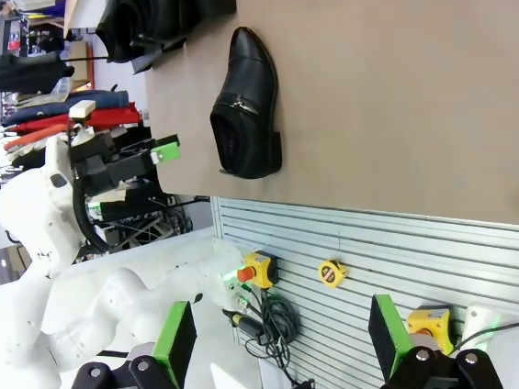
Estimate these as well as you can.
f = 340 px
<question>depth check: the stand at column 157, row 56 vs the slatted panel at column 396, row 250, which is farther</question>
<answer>stand</answer>
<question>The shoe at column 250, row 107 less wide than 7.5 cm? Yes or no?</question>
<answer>no</answer>
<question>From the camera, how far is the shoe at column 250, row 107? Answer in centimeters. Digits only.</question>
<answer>51.7</answer>
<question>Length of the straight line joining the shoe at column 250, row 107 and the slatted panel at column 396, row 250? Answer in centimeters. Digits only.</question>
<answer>36.8</answer>
